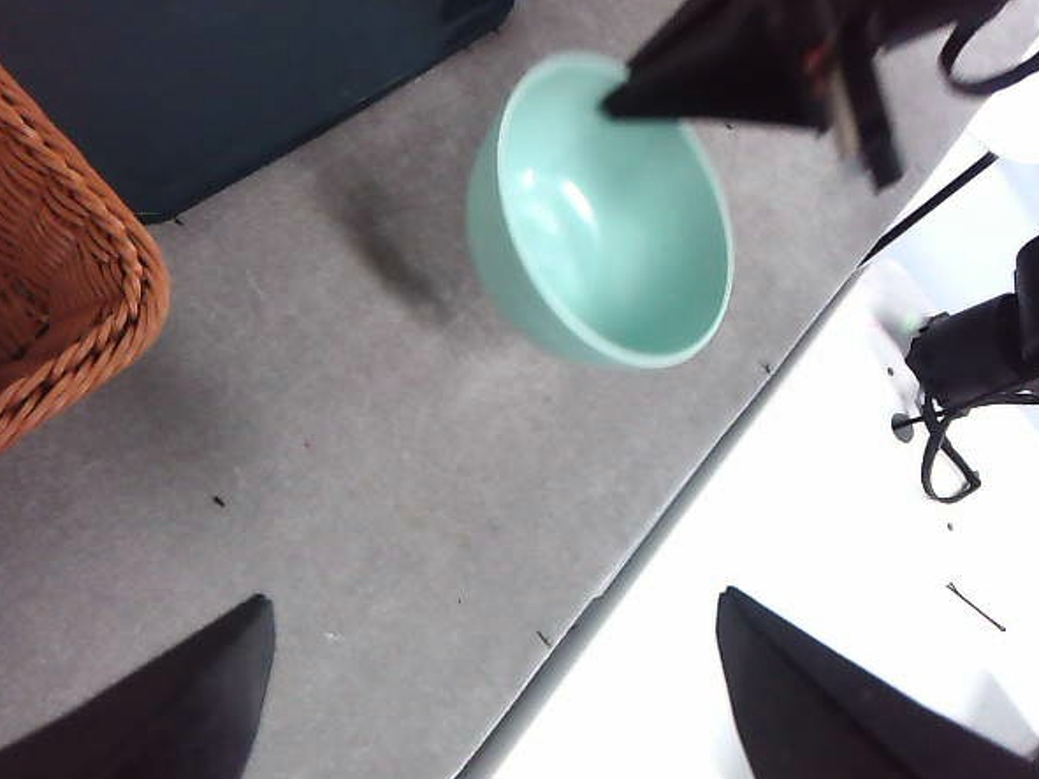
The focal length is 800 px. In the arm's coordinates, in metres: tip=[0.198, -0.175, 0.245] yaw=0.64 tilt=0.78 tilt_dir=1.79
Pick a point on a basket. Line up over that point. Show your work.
Basket: at (20, 261)
Spot straight below the gripper: (289, 669)
Gap right in the picture ≈ -0.114 m
Gap up in the picture ≈ 0.143 m
Picture right, in the arm's axes = (cos(yaw), sin(yaw)) = (cos(0.64), sin(0.64)) = (0.802, 0.597)
Picture up, in the arm's axes = (-sin(yaw), cos(yaw)) = (-0.597, 0.802)
Move = gap right × picture right + gap up × picture up = -0.114 × (0.802, 0.597) + 0.143 × (-0.597, 0.802) = (-0.177, 0.047) m
New position = tip + move = (0.198, -0.175) + (-0.177, 0.047) = (0.021, -0.128) m
Length of the move = √((-0.177)² + 0.047²) = 0.183 m
Already lined up (within 0.02 m)? 0.183 ≥ 0.02, so no
